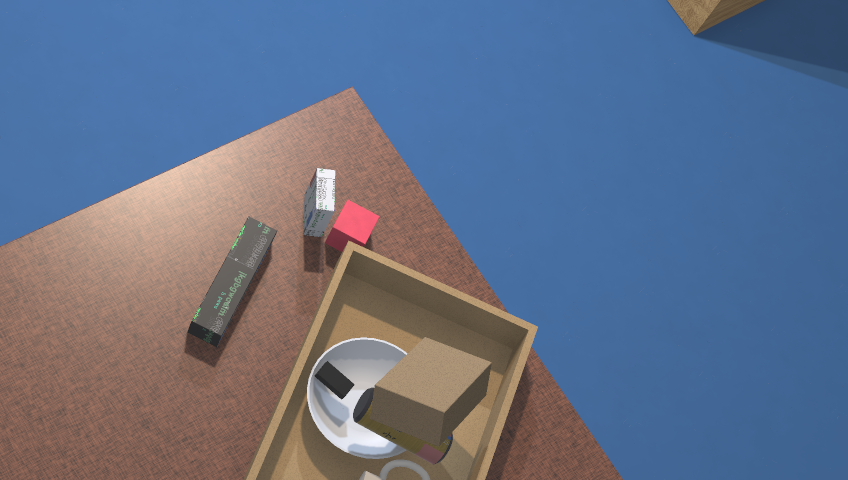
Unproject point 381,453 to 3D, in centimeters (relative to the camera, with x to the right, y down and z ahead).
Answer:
(-5.9, 29.4, 235.1)

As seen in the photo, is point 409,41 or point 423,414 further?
point 409,41

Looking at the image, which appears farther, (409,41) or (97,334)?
(409,41)

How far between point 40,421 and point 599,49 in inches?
81.61

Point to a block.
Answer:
(334, 380)

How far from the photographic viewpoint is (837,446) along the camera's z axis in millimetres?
3698

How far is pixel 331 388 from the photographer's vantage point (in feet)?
7.74

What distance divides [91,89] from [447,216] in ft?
2.63

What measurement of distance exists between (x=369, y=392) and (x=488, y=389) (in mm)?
237

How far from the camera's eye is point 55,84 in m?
3.56

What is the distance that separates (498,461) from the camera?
2429 millimetres

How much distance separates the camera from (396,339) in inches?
97.07

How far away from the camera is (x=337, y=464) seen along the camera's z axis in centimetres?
235.6

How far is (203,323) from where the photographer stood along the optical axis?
2352 millimetres

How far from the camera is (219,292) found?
7.806 ft

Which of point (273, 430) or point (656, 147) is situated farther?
point (656, 147)

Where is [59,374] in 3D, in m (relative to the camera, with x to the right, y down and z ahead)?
(-0.493, 0.182, 2.306)

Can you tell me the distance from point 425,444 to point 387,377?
110 millimetres
